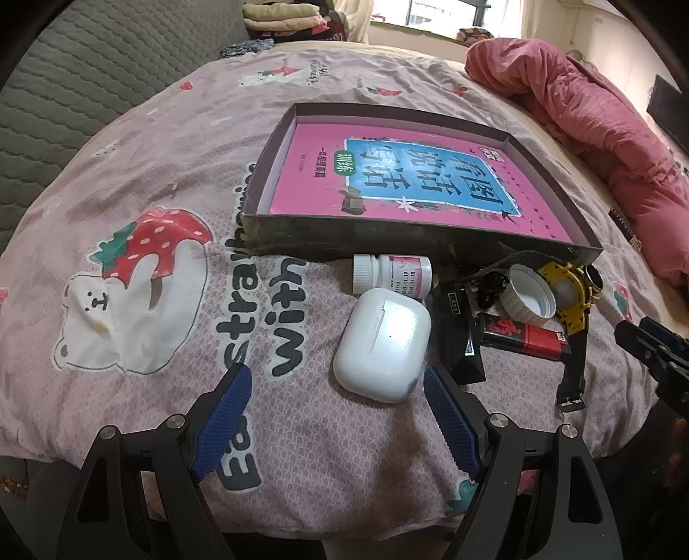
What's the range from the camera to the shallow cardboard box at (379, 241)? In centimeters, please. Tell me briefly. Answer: I'd say 15.5 centimeters.
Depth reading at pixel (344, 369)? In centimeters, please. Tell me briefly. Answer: 12.3 centimeters from the camera.
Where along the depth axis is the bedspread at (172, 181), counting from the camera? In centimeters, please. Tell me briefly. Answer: 20.5 centimeters.
